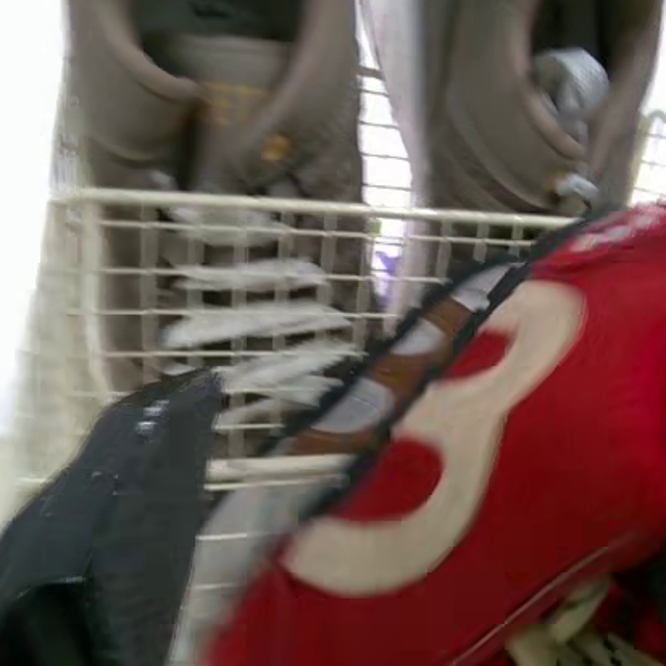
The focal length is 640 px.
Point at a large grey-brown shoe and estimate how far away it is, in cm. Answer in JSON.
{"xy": [516, 57], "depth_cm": 19.2}
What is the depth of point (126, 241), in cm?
17.9
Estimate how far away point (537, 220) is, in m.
0.201
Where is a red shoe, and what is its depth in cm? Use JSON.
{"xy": [531, 478], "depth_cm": 8.4}
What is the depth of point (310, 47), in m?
0.172
